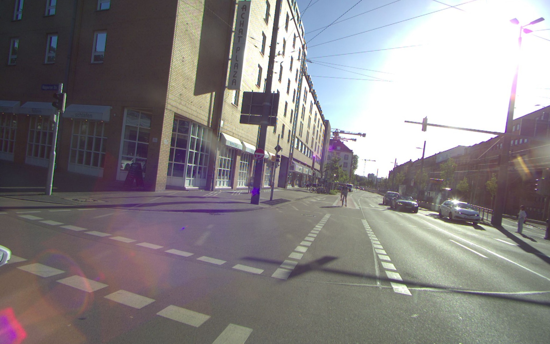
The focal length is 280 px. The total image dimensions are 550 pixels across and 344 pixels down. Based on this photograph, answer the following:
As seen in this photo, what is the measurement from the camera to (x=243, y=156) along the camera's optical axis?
24.1 metres

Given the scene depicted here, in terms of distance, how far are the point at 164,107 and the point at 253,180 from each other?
9.86m

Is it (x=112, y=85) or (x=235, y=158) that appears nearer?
(x=112, y=85)

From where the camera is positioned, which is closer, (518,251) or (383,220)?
(518,251)

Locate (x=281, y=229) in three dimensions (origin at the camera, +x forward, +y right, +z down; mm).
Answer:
(8983, 174, 1525)

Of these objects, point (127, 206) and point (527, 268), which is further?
point (127, 206)

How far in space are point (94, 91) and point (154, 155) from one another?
555 centimetres

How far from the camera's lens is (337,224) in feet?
38.8

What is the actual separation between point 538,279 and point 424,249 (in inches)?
101

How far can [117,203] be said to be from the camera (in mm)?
9760

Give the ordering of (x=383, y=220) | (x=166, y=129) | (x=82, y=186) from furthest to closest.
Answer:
(x=383, y=220) > (x=166, y=129) > (x=82, y=186)

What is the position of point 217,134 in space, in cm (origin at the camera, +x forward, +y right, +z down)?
(1861, -384, -288)

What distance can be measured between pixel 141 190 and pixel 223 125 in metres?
7.63

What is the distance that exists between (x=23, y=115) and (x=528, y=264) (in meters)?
25.1

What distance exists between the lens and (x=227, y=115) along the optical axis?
1969 centimetres

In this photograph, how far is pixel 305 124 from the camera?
50.9 metres

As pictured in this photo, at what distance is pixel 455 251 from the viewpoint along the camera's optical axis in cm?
879

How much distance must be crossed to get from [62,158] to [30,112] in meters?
3.57

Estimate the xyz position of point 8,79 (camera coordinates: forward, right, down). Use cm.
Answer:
(1799, -1702, -611)

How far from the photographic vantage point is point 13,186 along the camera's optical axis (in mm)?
10129

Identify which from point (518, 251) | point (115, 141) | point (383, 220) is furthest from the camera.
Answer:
point (383, 220)

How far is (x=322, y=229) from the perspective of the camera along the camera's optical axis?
1001cm

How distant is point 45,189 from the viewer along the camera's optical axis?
411 inches
